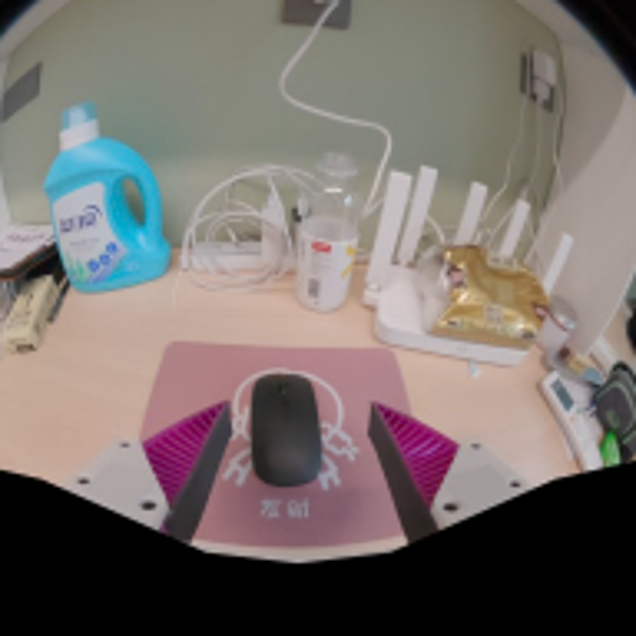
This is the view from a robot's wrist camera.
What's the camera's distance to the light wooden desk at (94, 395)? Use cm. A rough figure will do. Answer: Maybe 23 centimetres.
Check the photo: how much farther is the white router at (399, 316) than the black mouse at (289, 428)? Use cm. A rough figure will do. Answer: 11 centimetres.
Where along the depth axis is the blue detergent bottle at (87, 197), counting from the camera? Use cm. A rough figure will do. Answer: Roughly 25 centimetres from the viewpoint.
